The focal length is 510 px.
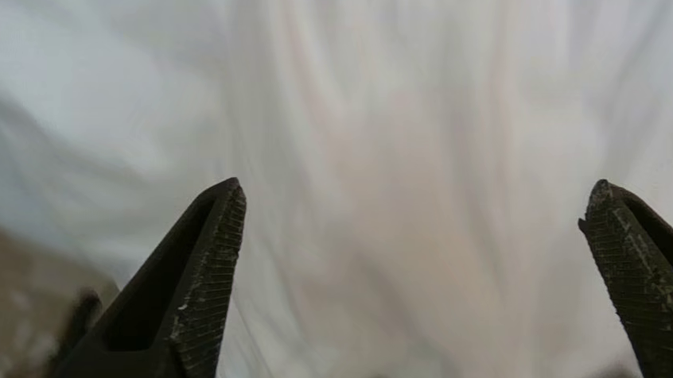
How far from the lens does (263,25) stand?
24.4 centimetres

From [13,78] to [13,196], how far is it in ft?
0.286

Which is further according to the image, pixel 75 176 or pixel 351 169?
pixel 75 176

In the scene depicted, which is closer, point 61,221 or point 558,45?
point 558,45

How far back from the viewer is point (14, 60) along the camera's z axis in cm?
28.9

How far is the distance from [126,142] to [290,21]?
0.404 ft

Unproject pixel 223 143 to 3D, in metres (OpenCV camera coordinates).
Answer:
(-0.058, -0.024, 0.275)

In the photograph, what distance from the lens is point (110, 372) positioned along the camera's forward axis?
75 millimetres

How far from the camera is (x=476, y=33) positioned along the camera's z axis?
0.230m

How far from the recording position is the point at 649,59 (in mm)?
227

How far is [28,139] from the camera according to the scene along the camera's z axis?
31.0 cm

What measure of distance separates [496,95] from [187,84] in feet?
0.498

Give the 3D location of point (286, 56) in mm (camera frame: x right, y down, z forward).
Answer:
(-23, -62, 246)

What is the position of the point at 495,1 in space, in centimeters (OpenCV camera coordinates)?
(7.1, -8.4, 22.7)

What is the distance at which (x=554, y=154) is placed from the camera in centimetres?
24.3

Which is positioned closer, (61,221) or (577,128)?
(577,128)

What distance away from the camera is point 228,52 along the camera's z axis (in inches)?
9.93

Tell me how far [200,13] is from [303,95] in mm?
60

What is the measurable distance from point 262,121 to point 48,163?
148mm

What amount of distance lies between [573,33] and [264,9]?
0.141 m

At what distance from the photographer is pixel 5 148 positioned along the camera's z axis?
0.315 meters
